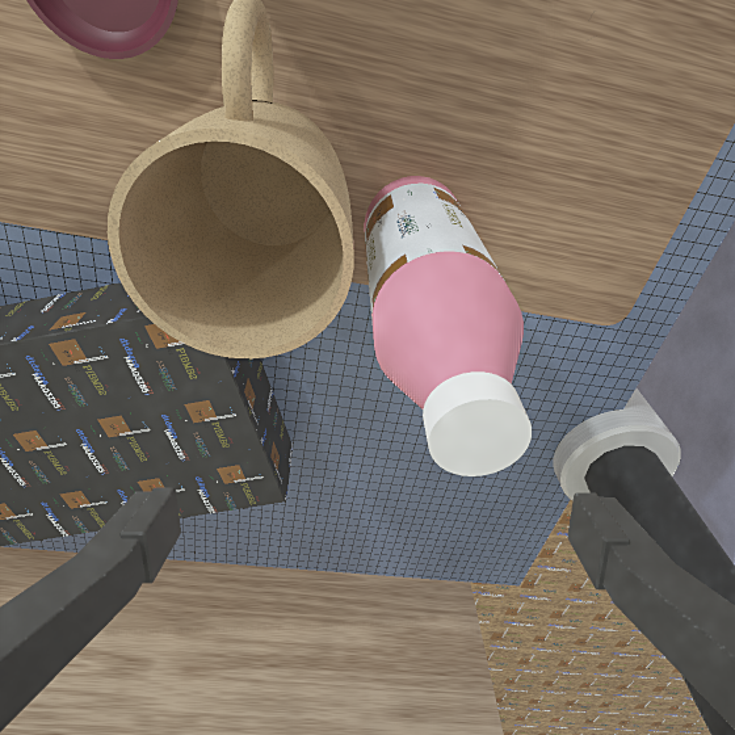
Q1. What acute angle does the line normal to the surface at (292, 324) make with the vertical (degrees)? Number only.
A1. 90

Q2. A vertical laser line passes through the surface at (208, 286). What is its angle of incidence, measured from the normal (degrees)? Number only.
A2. 88

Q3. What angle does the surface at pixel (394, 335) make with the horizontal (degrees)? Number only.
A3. 67

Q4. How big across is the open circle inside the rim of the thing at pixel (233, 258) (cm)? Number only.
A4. 8

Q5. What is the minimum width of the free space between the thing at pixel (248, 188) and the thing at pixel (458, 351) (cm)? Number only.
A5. 1

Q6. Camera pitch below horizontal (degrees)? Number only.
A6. 55

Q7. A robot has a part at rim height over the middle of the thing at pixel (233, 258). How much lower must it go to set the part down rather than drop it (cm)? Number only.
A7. 10

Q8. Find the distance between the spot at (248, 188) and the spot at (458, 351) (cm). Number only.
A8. 18

